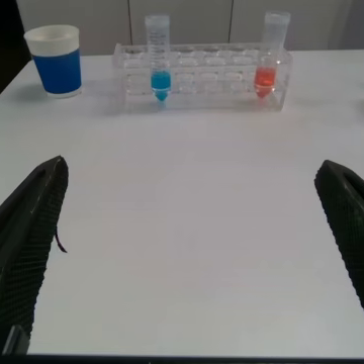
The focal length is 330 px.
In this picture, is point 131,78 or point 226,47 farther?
point 226,47

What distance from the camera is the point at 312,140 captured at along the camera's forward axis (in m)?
0.418

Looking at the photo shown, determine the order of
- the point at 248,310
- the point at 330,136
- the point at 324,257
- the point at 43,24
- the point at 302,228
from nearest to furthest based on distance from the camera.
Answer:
the point at 248,310 < the point at 324,257 < the point at 302,228 < the point at 330,136 < the point at 43,24

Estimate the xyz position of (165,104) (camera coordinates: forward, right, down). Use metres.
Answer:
(0.469, -0.024, -0.111)

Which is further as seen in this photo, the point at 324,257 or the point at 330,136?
the point at 330,136

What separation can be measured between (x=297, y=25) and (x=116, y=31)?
2.169 ft

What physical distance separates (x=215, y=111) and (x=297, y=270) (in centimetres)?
26.6

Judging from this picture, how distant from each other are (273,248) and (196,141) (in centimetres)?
17.6

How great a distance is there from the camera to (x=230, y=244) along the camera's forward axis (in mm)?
290

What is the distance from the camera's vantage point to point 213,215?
31.5cm

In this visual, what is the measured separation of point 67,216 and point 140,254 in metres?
0.085

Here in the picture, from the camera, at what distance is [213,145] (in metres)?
0.407

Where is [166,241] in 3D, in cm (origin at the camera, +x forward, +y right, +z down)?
(29.1, -1.4, 5.3)

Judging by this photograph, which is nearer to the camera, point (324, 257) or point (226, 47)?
point (324, 257)

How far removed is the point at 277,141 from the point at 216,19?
1.052 m

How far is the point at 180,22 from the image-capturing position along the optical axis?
128.4cm

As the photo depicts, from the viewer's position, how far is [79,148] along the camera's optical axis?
1.303ft

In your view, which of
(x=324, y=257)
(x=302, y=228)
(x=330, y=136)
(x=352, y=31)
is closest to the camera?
(x=324, y=257)

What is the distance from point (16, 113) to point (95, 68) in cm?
19.0

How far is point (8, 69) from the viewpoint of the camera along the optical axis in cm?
253.9

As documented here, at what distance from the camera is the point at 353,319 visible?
24.1cm

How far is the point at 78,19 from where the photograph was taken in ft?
3.792

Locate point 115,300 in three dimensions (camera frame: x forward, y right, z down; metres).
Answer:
(0.246, -0.051, 0.090)
